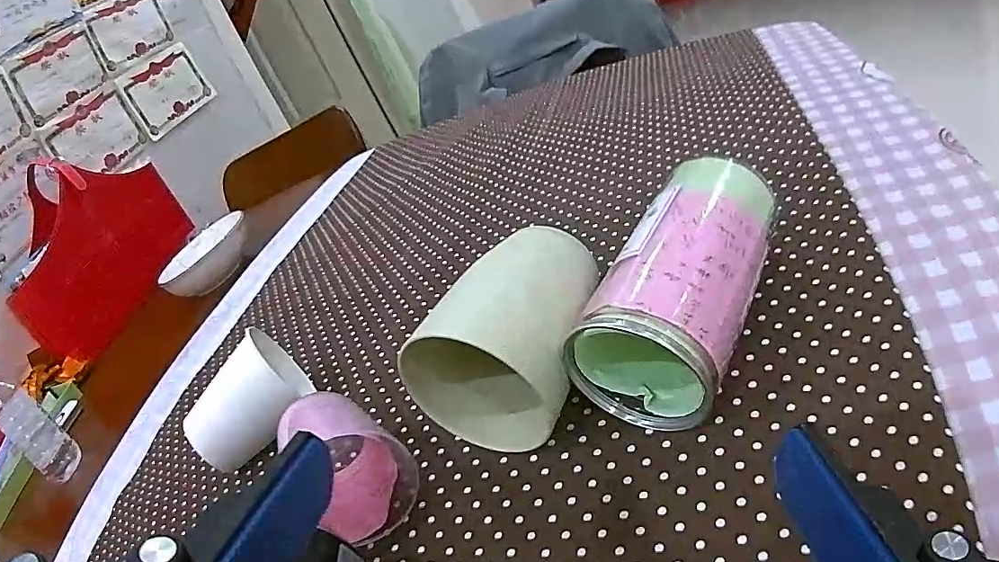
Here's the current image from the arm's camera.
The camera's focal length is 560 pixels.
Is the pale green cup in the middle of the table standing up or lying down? Lying on its side
width of the pale green cup near (503, 343)? Give it in inches. Format: JSON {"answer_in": 2.8}
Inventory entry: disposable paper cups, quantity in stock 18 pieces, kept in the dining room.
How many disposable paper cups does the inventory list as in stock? The inventory lists 18 pieces in stock.
hey which is further back, the red bag near (93, 253) or the white bowl near (206, 257)
Format: JSON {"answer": "red bag"}
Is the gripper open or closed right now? It is open
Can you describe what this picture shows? Several cups and a pink and green cylindrical container lie on a table with a brown polka-dot cloth, with a white bowl, a red bag and a chair in the background.
